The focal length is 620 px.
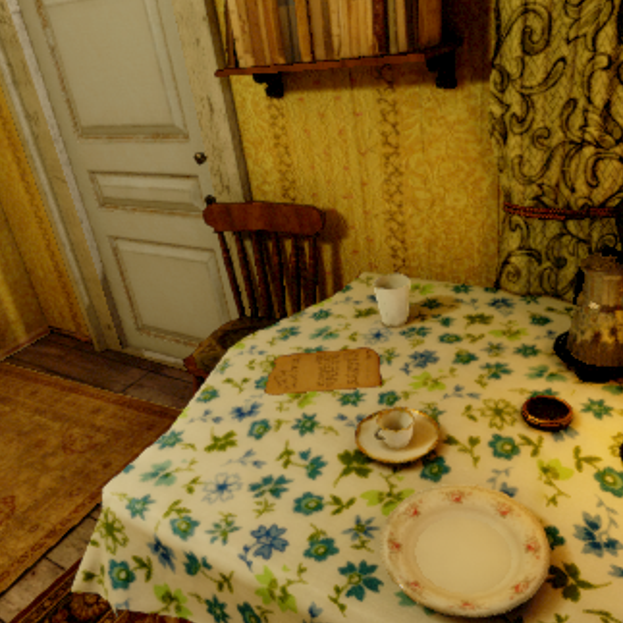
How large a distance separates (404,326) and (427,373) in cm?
27

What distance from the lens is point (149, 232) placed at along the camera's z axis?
3.26m

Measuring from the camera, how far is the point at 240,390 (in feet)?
5.68

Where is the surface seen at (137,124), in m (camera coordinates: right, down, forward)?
(-0.82, -0.89, 2.94)

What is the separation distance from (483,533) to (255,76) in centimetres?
175

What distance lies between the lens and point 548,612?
1013mm

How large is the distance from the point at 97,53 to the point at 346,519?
2.53m

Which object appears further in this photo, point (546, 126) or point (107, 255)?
point (107, 255)

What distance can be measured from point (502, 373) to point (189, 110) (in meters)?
1.83

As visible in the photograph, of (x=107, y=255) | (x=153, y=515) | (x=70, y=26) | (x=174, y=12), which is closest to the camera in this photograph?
(x=153, y=515)

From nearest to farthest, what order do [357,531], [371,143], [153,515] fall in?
[357,531]
[153,515]
[371,143]

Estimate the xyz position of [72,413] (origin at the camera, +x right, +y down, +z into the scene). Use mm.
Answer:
(-1289, 553, 3326)

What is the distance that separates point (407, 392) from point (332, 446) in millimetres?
272

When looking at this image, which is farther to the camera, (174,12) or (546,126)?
(174,12)

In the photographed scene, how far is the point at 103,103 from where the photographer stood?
3.01 m

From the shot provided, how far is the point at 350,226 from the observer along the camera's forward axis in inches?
96.6

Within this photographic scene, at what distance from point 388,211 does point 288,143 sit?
0.49 meters

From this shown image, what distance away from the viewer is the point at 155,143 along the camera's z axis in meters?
2.93

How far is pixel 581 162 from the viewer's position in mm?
1700

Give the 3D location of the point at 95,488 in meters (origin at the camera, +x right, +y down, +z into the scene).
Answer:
(-0.97, 0.79, 2.75)

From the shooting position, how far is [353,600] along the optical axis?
1085 mm

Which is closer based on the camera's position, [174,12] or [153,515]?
[153,515]

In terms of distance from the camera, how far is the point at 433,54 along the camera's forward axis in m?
1.74
